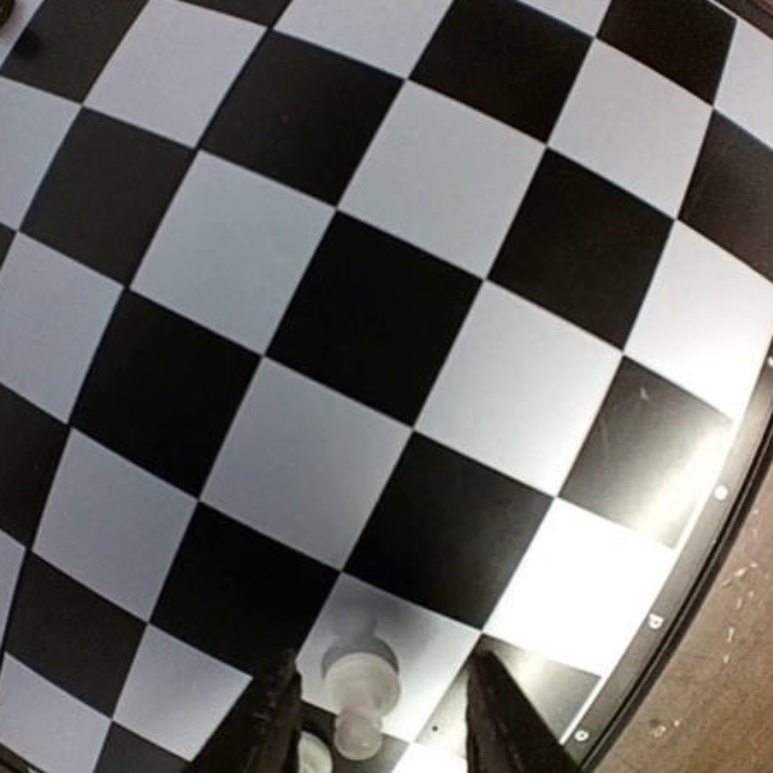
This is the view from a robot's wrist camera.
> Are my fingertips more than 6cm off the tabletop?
No
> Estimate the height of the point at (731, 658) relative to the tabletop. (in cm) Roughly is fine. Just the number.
0
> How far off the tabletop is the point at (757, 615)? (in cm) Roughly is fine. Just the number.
0
